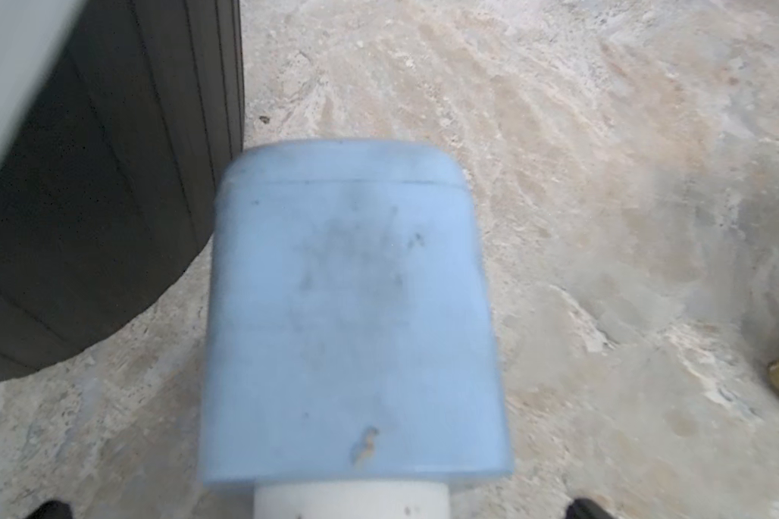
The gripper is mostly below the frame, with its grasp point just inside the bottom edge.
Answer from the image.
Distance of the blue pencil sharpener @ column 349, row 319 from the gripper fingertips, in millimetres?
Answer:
37 mm
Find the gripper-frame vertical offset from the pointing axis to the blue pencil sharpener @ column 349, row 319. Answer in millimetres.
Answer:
36 mm up
